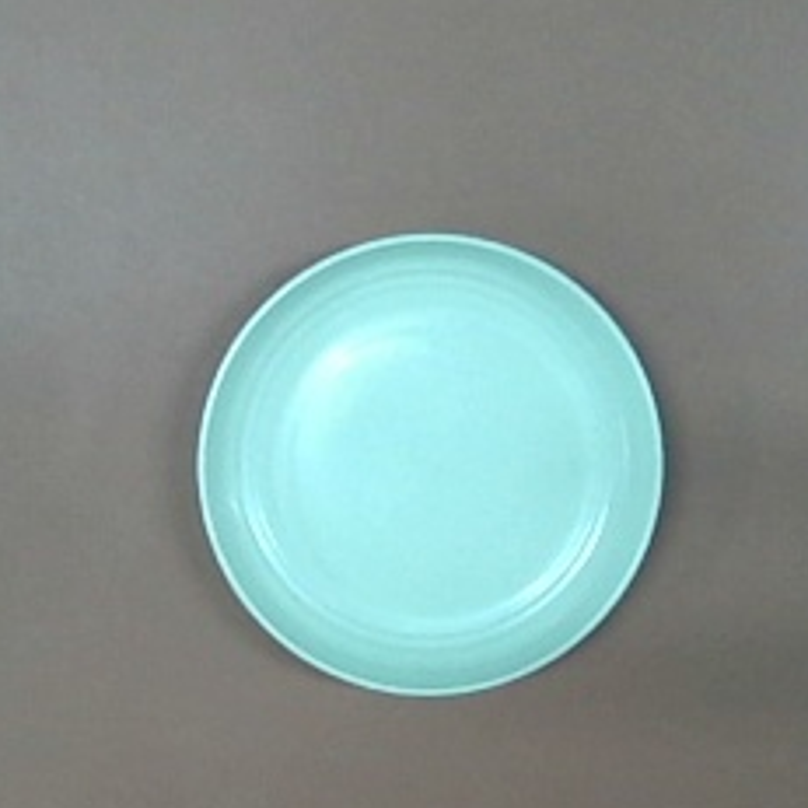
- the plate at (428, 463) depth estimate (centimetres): 60.1
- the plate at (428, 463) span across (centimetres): 19.9
